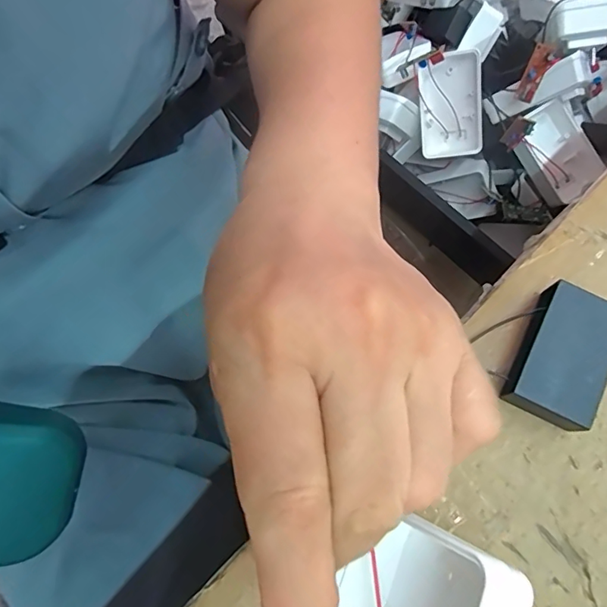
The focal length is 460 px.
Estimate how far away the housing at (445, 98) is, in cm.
44.5
